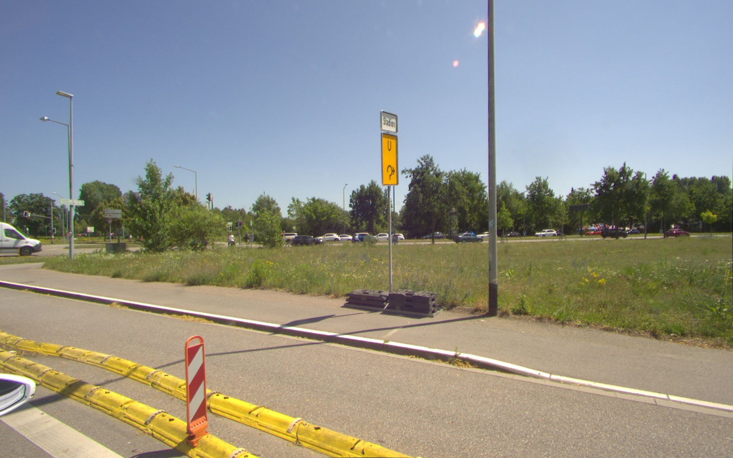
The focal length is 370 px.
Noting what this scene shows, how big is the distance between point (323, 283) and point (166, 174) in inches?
825

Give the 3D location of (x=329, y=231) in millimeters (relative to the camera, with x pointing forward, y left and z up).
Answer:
(74531, 7406, 913)

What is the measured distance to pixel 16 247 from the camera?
2928 cm

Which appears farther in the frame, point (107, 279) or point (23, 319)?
point (107, 279)

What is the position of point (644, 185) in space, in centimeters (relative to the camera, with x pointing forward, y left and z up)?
(5174, -3831, 673)

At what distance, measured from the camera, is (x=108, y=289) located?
10239 mm

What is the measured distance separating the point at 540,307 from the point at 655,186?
2601 inches

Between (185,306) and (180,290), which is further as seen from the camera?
(180,290)

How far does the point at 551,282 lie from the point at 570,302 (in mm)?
2340

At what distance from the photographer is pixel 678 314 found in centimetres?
611

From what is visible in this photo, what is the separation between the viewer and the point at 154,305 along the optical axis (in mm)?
7968

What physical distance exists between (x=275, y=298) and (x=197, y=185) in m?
47.9

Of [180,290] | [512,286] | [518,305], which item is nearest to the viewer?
[518,305]

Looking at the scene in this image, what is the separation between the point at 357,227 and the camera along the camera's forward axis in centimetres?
7156

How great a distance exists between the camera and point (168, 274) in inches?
464

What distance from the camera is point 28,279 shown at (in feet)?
42.4

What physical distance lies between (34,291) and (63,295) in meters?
1.81

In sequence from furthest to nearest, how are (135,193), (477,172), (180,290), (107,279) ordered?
1. (477,172)
2. (135,193)
3. (107,279)
4. (180,290)

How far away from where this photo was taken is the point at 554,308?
6248mm

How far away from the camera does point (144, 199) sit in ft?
80.3

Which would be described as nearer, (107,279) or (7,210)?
(107,279)

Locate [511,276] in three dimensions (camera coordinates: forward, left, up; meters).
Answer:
(10.89, -4.20, -1.12)

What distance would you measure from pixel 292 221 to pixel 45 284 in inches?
2393
